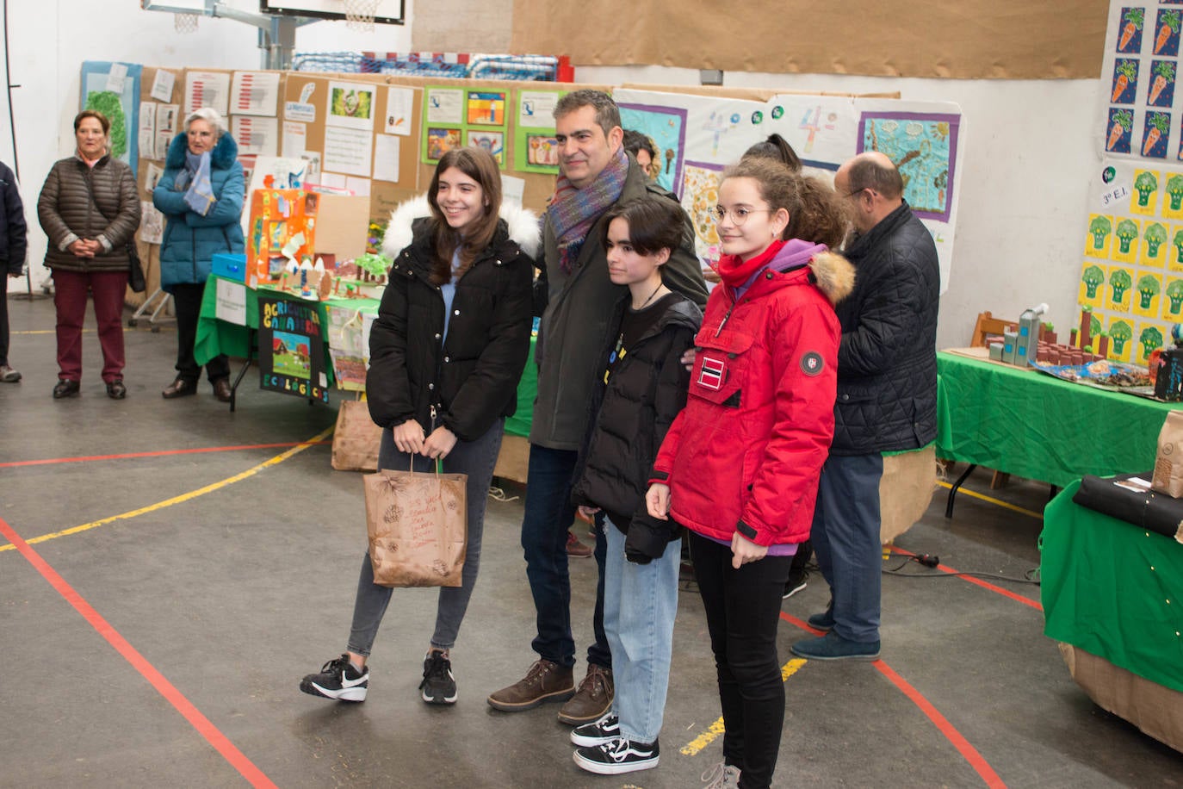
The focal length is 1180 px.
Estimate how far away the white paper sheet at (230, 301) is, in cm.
741.8
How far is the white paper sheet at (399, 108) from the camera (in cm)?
893.8
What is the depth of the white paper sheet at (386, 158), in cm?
904.7
